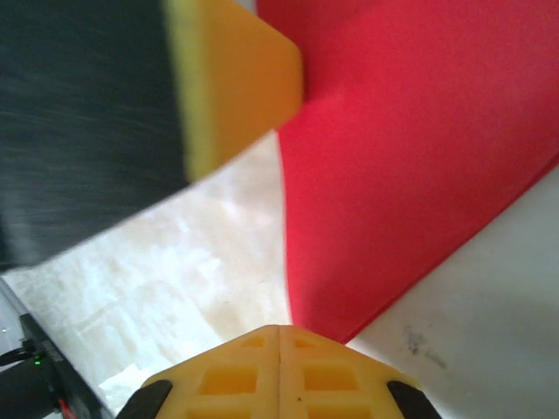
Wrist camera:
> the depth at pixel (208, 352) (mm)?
75 millimetres
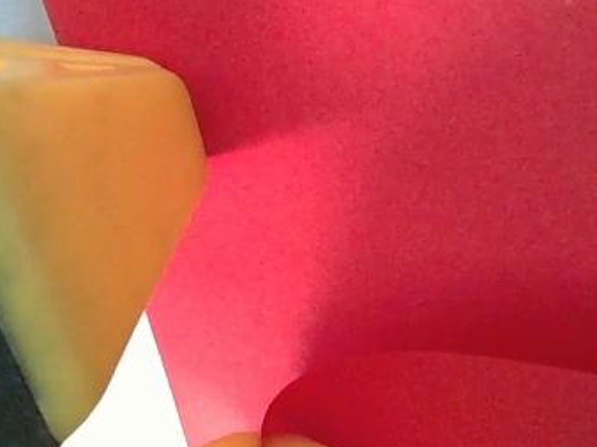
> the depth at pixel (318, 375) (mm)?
93 millimetres
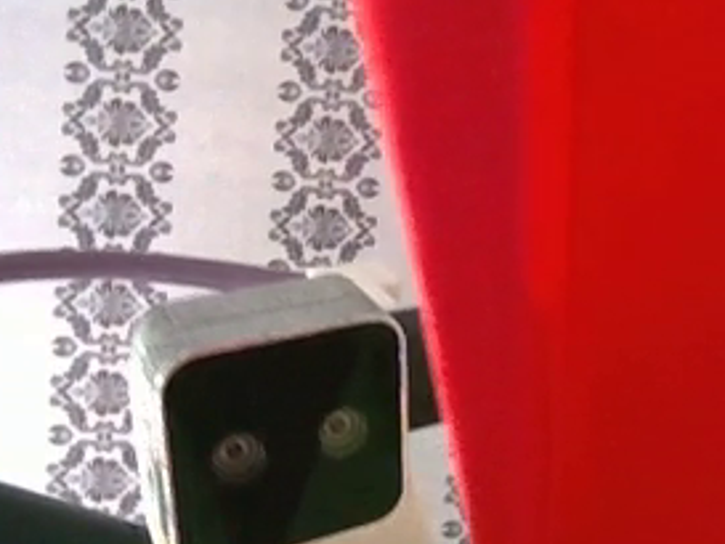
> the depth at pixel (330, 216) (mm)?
708 millimetres
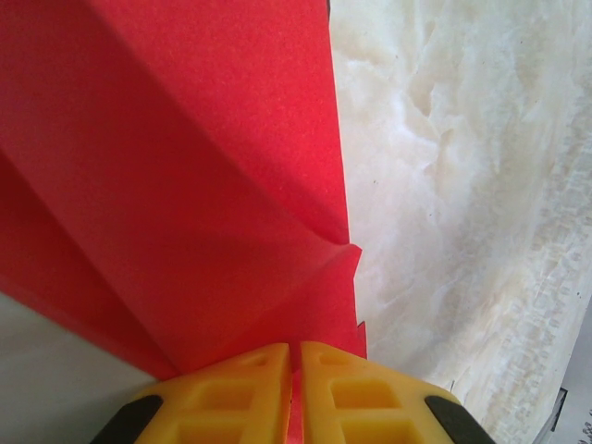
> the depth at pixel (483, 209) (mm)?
157 millimetres
